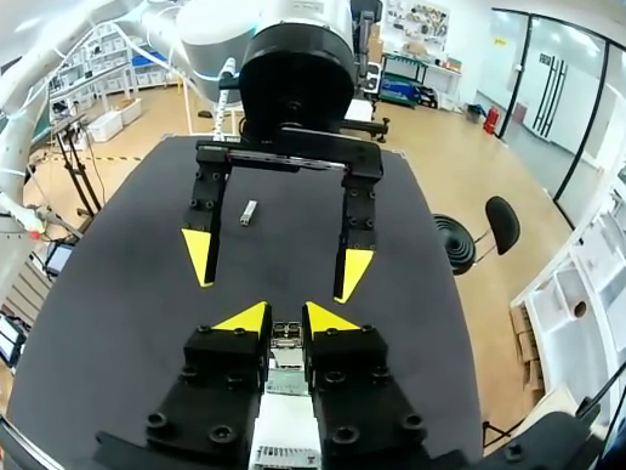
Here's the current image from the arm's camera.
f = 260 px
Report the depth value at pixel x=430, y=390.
I'd say 25.9 cm.
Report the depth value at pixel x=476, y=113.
I'd say 331.5 cm.
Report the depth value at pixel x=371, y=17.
I'd say 149.0 cm.
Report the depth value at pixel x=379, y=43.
I'd say 246.1 cm.
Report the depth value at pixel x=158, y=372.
I'd say 23.8 cm.
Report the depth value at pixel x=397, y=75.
I'd say 310.5 cm.
